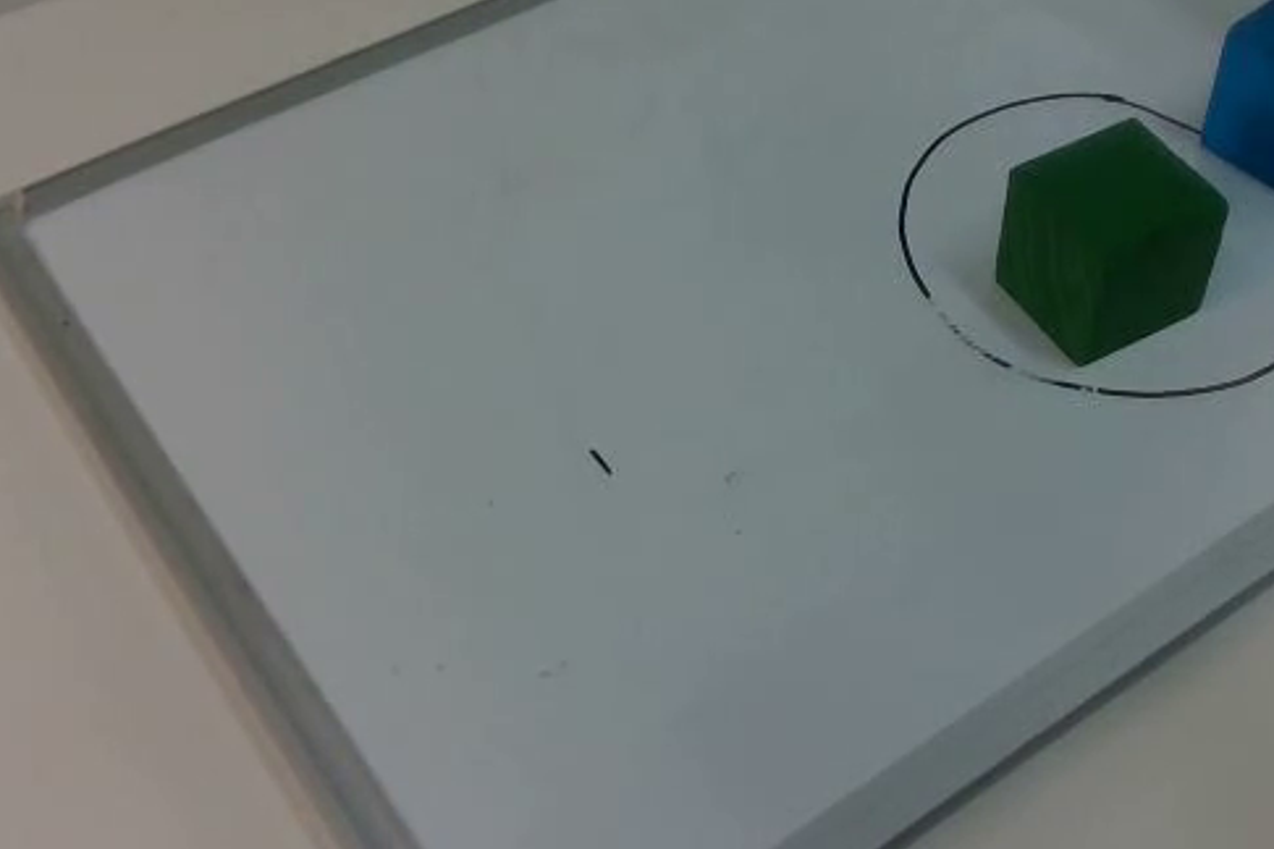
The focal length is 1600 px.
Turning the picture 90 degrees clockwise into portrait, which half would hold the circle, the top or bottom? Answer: Bottom
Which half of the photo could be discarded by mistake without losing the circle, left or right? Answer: Left
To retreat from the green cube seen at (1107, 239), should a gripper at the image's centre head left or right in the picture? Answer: Left
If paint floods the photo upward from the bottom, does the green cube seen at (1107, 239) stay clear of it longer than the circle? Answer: Yes
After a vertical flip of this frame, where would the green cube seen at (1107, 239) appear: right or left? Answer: Right
